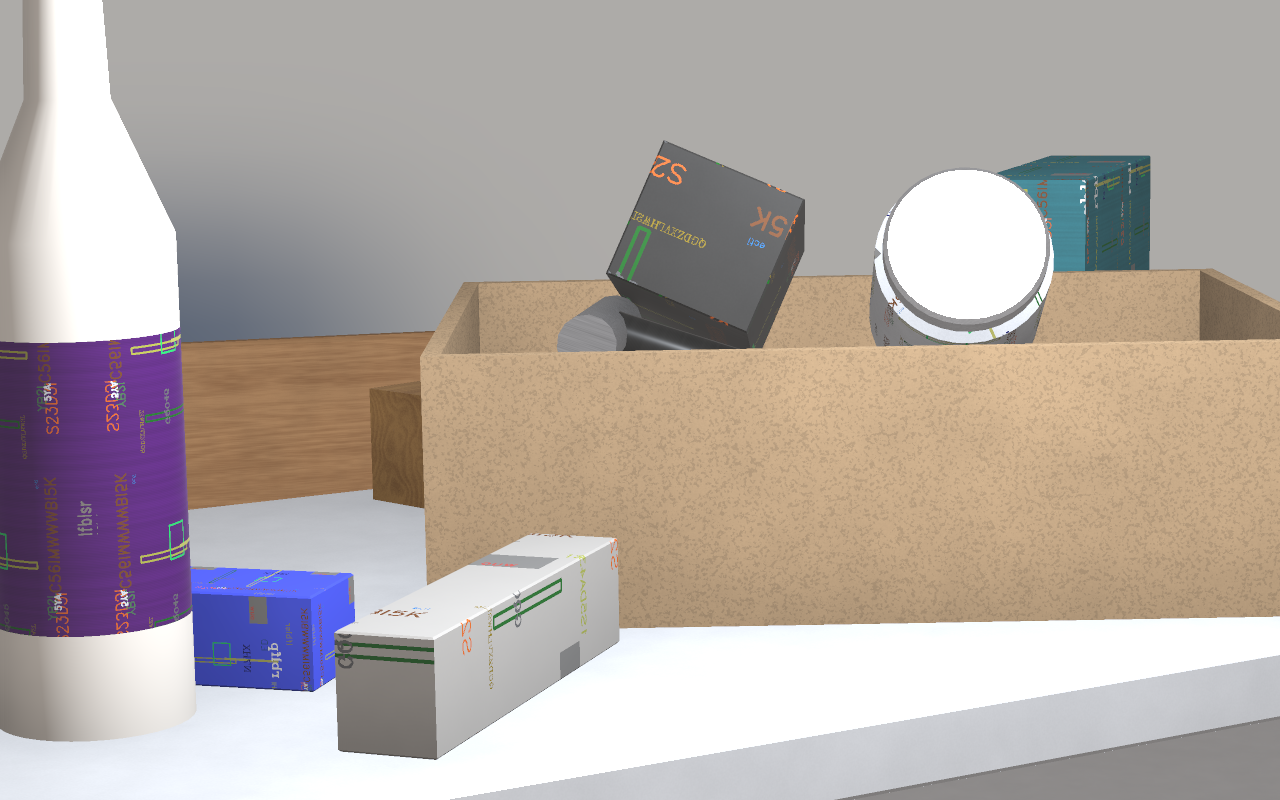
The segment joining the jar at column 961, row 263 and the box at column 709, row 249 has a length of 0.130 meters.
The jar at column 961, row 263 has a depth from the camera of 1.280 meters.
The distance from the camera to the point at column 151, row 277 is 1.019 meters.
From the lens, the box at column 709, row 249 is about 1.227 meters away.
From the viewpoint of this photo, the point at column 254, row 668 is 1.098 meters away.
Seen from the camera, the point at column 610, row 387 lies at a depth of 1.177 meters.
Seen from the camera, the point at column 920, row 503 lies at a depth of 1.185 meters.
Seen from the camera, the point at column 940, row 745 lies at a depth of 1.054 meters.
